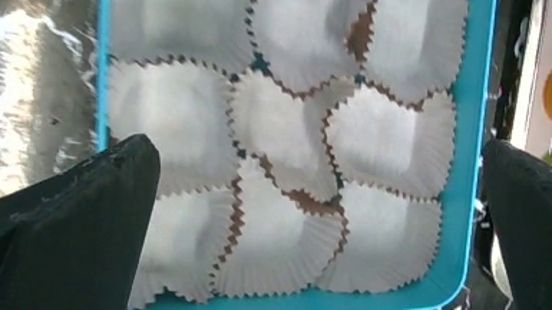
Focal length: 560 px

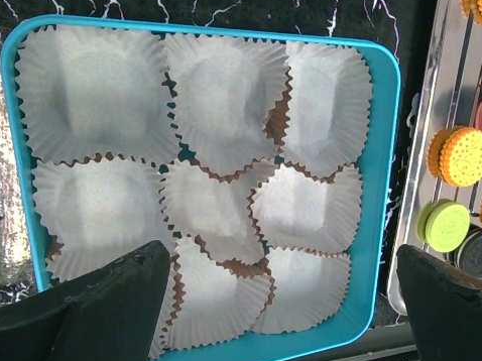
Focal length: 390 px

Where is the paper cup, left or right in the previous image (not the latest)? right
